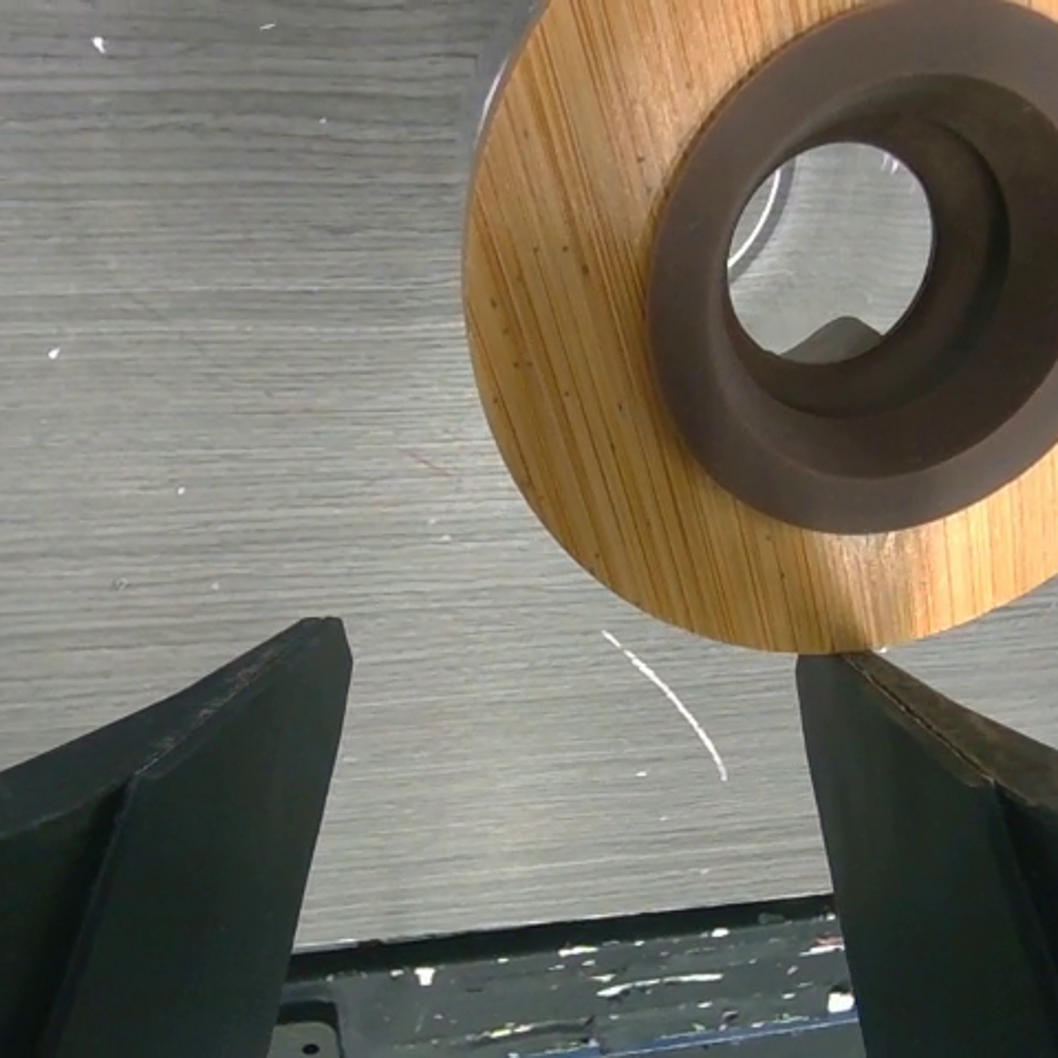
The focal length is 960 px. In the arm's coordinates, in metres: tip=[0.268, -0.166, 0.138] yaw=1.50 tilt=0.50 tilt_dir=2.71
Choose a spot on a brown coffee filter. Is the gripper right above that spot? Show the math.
Brown coffee filter: pixel (818, 501)
Going straight down, the gripper lands at: (485, 421)
Error right in the picture ≈ 0.027 m
Error up in the picture ≈ 0.034 m (measured in the arm's xy plane; from this camera angle, the point appears below the landing spot)
Picture right, in the arm's axes = (cos(yaw), sin(yaw)) = (cos(1.50), sin(1.50)) = (0.071, 0.997)
Picture up, in the arm's axes = (-sin(yaw), cos(yaw)) = (-0.997, 0.071)
Move = error right * picture right + error up * picture up = 0.027 * (0.071, 0.997) + 0.034 * (-0.997, 0.071) = (-0.032, 0.029) m
Goal = tip + move = (0.268, -0.166) + (-0.032, 0.029) = (0.236, -0.137) m
Distance to move = sqrt((-0.032)^2 + 0.029^2) = 0.043 m
Lined up (within 0.02 m)? 0.043 >= 0.02, so no
